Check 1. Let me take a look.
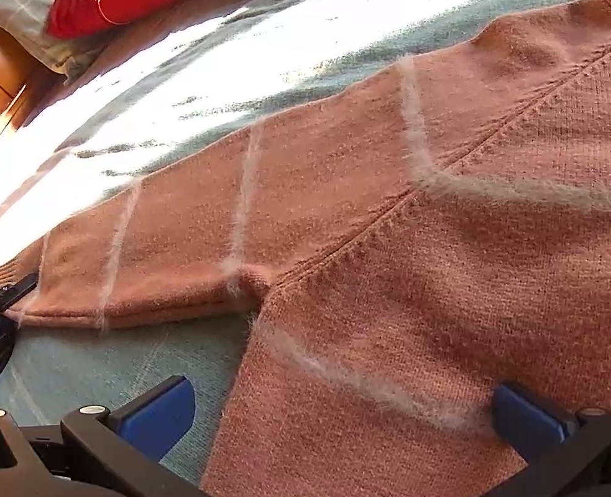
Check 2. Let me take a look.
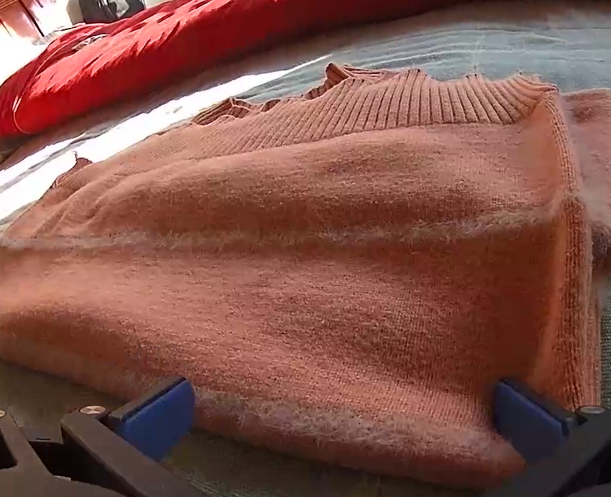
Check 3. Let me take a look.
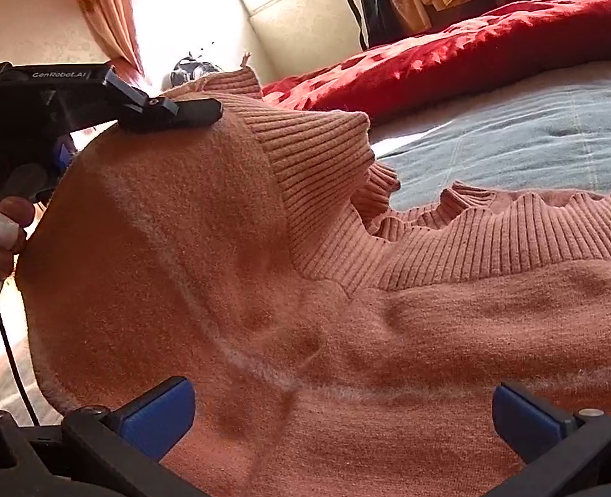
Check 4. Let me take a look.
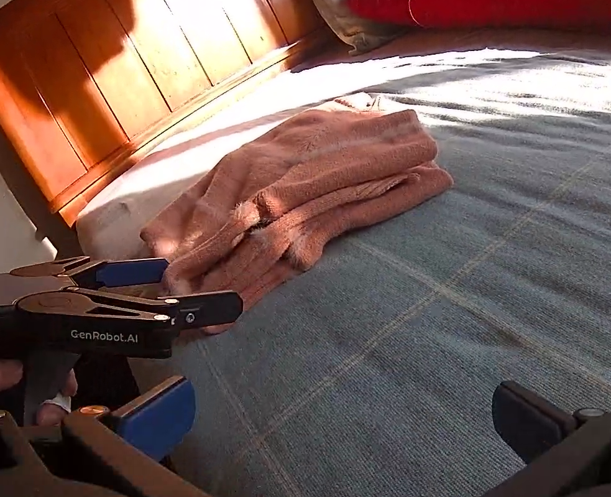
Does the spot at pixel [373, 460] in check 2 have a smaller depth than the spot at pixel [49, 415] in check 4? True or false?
True.
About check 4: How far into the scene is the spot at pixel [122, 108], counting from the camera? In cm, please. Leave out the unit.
104.8
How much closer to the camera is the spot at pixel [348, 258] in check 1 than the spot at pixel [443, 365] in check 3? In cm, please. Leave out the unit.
4.4
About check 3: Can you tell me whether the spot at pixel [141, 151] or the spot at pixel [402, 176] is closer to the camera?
spot at pixel [141, 151]
